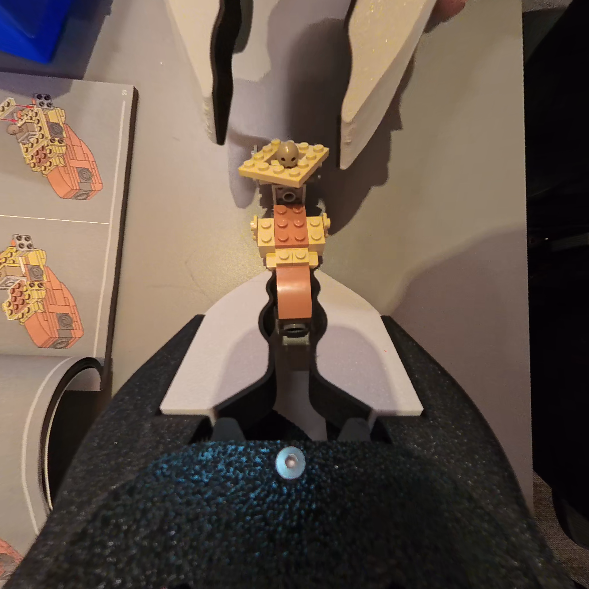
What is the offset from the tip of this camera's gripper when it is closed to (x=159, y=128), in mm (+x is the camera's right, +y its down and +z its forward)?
(-90, -100, 22)

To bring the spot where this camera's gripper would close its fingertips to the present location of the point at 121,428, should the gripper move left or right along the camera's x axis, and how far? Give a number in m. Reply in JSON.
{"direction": "left", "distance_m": 0.040}

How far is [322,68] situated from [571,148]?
0.585 feet

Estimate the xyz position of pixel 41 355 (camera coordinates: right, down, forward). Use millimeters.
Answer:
(-139, 34, 136)

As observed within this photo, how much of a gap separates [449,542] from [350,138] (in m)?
0.117

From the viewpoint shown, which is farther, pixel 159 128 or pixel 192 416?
pixel 159 128

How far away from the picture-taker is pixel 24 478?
4.32 inches

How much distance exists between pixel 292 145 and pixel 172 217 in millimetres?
98

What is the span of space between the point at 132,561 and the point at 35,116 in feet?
0.788

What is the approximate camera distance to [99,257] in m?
0.154

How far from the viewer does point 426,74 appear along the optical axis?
0.594ft

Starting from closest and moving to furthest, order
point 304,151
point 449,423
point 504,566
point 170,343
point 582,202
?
point 504,566, point 449,423, point 170,343, point 304,151, point 582,202

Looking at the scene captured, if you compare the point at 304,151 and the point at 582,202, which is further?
the point at 582,202

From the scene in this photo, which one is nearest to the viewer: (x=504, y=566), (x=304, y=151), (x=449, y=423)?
(x=504, y=566)

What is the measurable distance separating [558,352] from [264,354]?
8.10 inches

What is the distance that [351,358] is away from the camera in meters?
0.077

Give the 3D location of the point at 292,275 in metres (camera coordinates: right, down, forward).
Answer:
(-0.001, -0.009, 0.118)

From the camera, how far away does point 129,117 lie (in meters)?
0.160

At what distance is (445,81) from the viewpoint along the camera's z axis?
0.182 metres

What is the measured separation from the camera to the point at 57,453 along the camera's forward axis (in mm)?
146

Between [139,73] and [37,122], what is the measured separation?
0.072 metres

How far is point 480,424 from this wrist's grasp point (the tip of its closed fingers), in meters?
0.104

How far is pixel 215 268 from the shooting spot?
161mm

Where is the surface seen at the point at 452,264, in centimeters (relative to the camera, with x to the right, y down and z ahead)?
(11.0, -2.1, 17.2)

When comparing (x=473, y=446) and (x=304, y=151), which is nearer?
(x=473, y=446)

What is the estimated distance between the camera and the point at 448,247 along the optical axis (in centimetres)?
17.3

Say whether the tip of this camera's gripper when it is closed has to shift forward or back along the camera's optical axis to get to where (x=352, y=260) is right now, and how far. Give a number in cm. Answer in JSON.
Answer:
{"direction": "forward", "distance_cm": 2.5}
